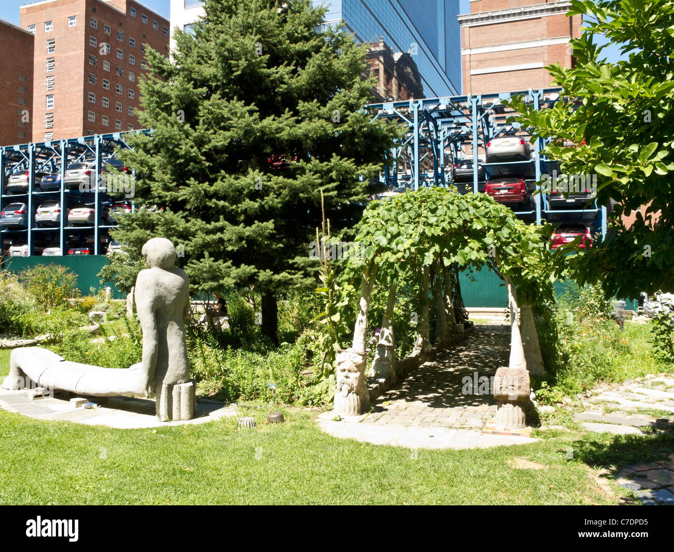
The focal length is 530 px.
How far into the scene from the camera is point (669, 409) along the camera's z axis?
757 centimetres

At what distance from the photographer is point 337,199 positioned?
10008 mm

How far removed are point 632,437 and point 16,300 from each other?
53.1ft

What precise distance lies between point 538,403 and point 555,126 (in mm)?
4994

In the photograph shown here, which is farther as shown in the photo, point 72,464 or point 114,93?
point 114,93

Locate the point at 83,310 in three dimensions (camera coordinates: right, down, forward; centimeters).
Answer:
(-849, 115, 1767)

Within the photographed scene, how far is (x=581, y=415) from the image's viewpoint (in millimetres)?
7309

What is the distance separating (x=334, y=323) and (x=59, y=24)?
65.2 m

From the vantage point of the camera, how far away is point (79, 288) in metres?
25.8

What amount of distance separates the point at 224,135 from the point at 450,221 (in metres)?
4.85

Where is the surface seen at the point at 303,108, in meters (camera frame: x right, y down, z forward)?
(-0.66, -3.25, 10.23)

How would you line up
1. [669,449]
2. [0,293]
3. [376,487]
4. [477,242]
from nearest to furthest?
[376,487] → [669,449] → [477,242] → [0,293]

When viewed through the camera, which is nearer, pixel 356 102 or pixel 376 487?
pixel 376 487

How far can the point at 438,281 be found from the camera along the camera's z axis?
13.7 meters

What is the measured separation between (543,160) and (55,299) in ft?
65.2

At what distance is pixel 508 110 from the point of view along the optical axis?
1348 inches

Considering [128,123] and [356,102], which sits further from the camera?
[128,123]

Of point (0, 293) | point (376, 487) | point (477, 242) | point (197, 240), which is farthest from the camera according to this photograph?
point (0, 293)

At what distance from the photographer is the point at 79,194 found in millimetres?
34281

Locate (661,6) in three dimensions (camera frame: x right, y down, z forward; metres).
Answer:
(2.17, -1.80, 3.52)

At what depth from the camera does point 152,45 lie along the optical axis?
65.6 m

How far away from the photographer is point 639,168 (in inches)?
133
